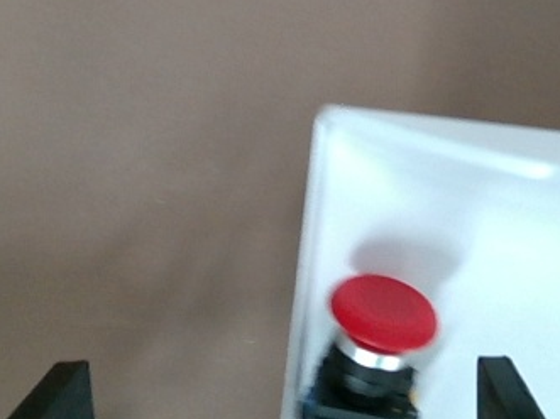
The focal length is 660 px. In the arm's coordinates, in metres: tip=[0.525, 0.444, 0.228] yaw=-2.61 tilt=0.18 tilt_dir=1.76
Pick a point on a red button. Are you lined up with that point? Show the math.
Red button: pixel (381, 311)
Going straight down, the gripper lands at: (305, 252)
Error right in the picture ≈ 0.026 m
Error up in the picture ≈ -0.013 m
Picture right, in the arm's axes = (cos(yaw), sin(yaw)) = (cos(-2.61), sin(-2.61)) = (-0.862, -0.507)
Picture up, in the arm's axes = (-sin(yaw), cos(yaw)) = (0.507, -0.862)
Move = error right × picture right + error up × picture up = 0.026 × (-0.862, -0.507) + (-0.013) × (0.507, -0.862) = (-0.029, -0.002) m
Target = tip + move = (0.525, 0.444) + (-0.029, -0.002) = (0.496, 0.442) m
Distance to move = √((-0.029)² + (-0.002)²) = 0.029 m
Lined up (within 0.02 m)? 0.029 ≥ 0.02, so no
